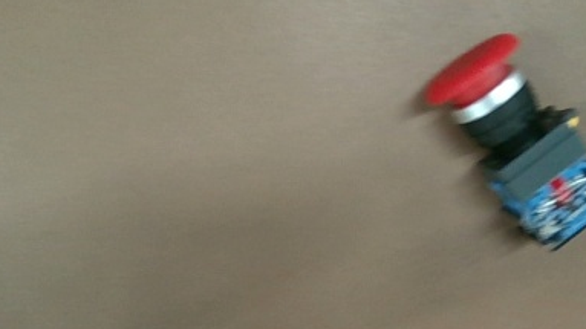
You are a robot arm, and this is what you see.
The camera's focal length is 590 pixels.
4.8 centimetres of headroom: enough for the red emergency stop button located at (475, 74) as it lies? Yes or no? Yes.
